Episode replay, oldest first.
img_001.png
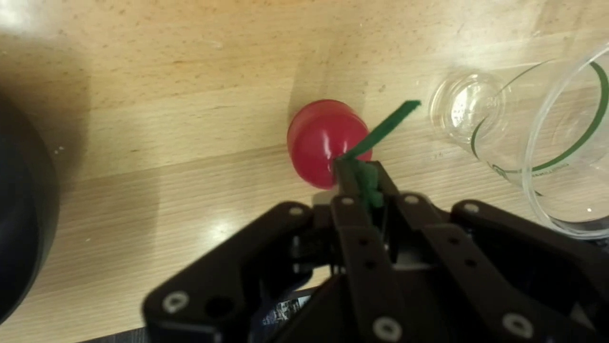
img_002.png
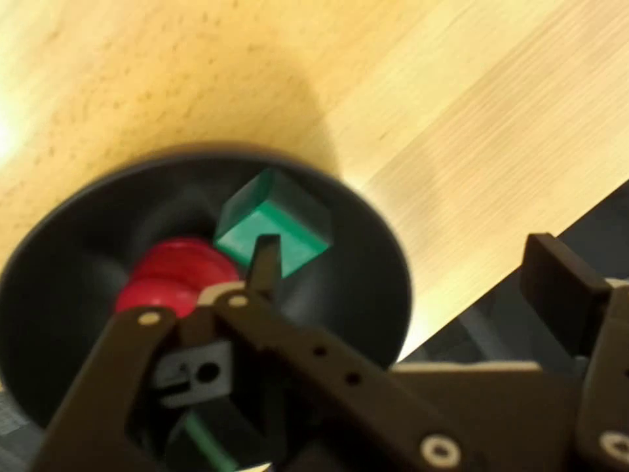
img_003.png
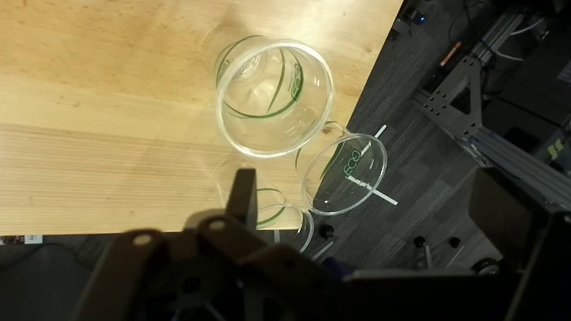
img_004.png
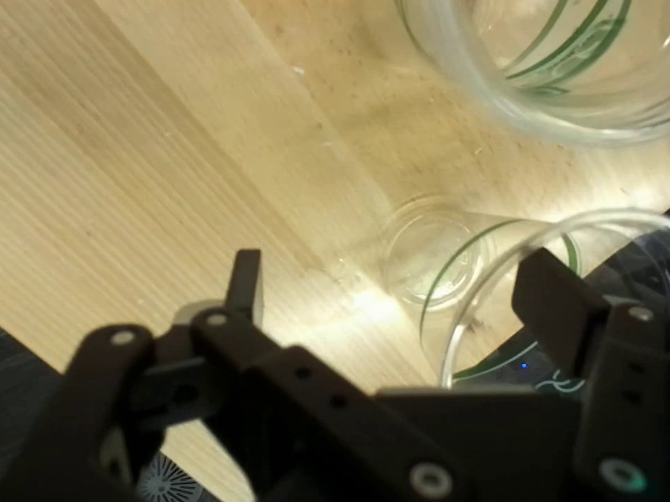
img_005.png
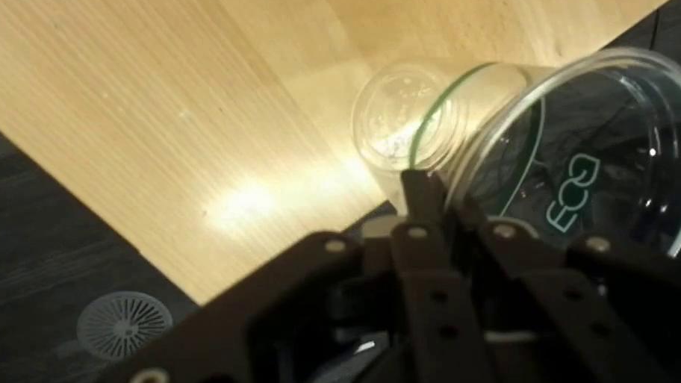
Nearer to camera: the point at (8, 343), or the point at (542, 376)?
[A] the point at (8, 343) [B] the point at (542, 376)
B
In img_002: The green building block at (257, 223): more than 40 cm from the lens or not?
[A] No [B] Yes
A
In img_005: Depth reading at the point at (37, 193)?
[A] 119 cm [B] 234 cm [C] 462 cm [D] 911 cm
A
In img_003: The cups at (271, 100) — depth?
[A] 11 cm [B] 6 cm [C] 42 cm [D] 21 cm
C
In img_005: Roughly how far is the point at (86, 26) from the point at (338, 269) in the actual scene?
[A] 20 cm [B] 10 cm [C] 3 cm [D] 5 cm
A
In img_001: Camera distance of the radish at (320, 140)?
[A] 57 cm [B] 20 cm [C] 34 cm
B
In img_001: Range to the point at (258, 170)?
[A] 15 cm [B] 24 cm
B
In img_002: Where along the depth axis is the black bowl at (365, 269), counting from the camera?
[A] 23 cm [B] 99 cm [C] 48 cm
A
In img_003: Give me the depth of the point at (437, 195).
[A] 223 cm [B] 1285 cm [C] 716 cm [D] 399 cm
A
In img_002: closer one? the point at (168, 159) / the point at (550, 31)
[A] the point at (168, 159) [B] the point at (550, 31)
A
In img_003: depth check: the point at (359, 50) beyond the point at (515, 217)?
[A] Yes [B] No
A
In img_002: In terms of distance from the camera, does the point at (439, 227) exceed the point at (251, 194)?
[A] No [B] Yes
B
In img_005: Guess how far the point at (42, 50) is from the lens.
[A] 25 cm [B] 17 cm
A
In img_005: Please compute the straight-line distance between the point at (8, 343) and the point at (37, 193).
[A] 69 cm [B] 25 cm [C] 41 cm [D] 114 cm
C
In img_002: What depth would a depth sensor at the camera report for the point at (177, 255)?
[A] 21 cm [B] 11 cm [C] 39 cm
A
